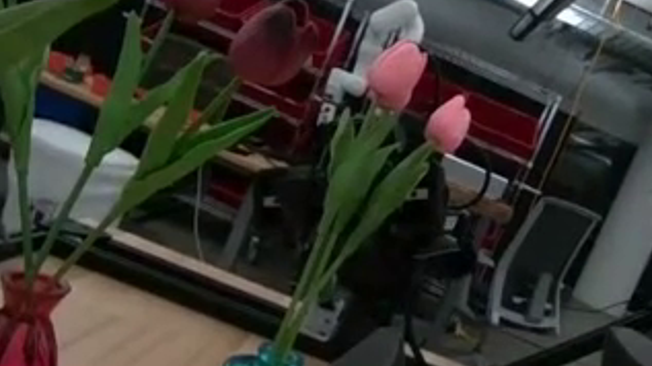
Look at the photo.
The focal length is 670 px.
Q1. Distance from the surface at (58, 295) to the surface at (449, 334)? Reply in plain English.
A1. Measured point to point, the surface at (449, 334) and the surface at (58, 295) are 3.0m apart.

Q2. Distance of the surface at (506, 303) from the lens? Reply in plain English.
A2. The surface at (506, 303) has a depth from the camera of 3.0m.

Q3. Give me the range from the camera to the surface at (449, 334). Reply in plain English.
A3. The surface at (449, 334) sits 3.2m from the camera.

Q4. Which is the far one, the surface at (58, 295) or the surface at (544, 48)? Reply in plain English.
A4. Between the surface at (544, 48) and the surface at (58, 295), the one that lies farther from the camera is the surface at (544, 48).

